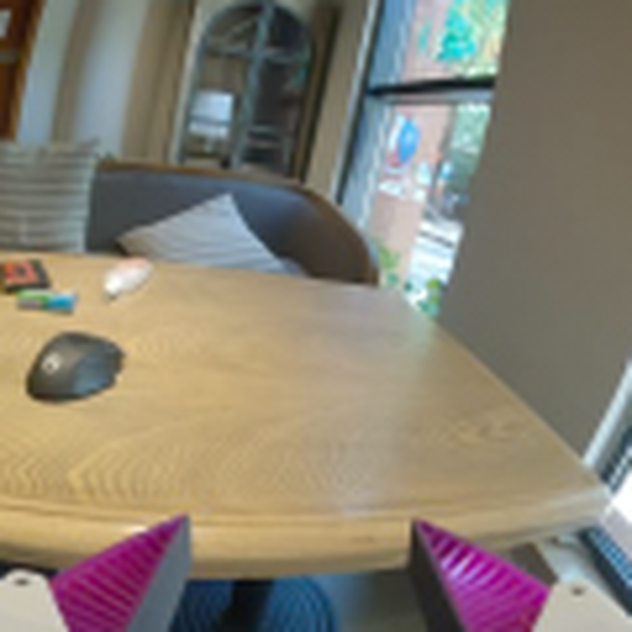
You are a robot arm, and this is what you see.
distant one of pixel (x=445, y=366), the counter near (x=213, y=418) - Pixel (x=445, y=366)
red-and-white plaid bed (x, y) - Not in view
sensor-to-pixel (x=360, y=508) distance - 13.4 in
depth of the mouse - 15.5 in
